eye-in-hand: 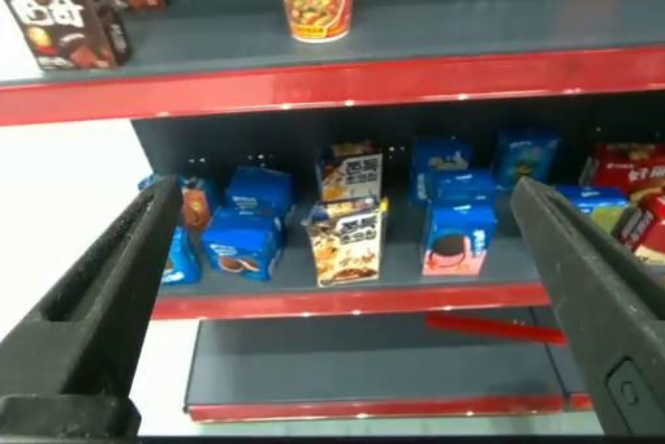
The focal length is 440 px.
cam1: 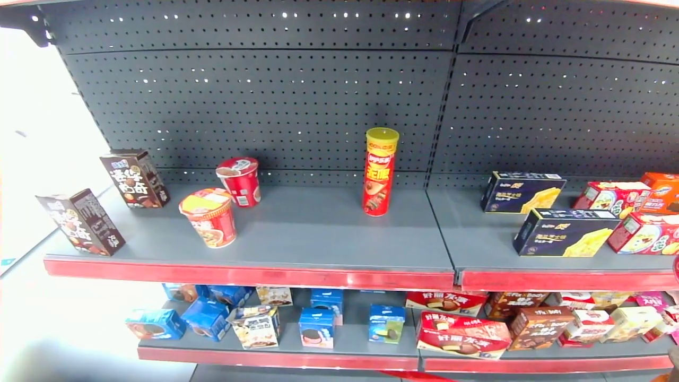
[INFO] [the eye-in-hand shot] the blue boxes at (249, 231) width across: 13cm.
